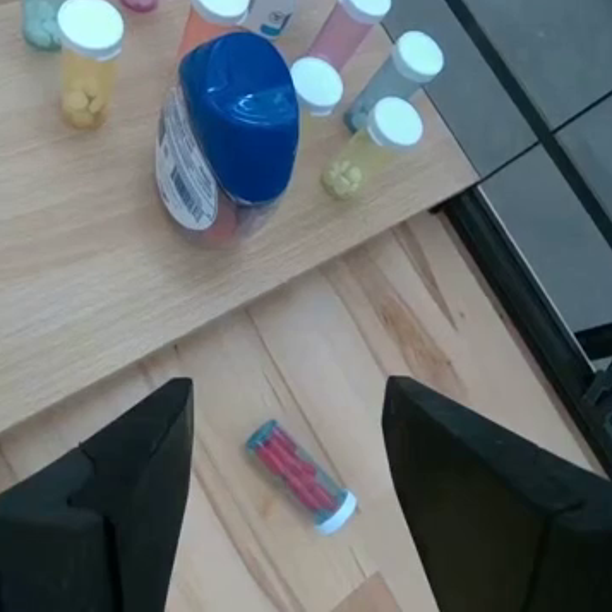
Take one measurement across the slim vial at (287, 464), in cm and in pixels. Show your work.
Physical size ≈ 6.4 cm
Edges: (255, 432), (345, 521)
Apparent size = √((345 - 255)² + (521 - 432)²) = 127 px
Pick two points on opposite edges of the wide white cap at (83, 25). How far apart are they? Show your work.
Physical size ≈ 2.6 cm
Edges: (58, 21), (122, 32)
Apparent size = √((122 - 58)² + (32 - 21)²) = 65 px
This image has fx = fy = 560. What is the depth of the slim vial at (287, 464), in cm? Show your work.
Distance from the camera = focal length × physical size / apparent size = 560 × 6.4 / 127 = 28.2 cm
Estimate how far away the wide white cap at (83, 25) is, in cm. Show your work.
Distance from the camera = focal length × physical size / apparent size = 560 × 2.6 / 65 = 22.4 cm
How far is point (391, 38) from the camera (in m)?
0.37
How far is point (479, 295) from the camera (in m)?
0.39
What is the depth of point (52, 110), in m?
0.28
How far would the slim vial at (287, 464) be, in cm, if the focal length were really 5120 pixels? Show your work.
Distance from the camera = focal length × physical size / apparent size = 5120 × 6.4 / 127 = 258.0 cm
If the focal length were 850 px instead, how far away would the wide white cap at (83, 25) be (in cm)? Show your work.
Distance from the camera = focal length × physical size / apparent size = 850 × 2.6 / 65 = 34.0 cm
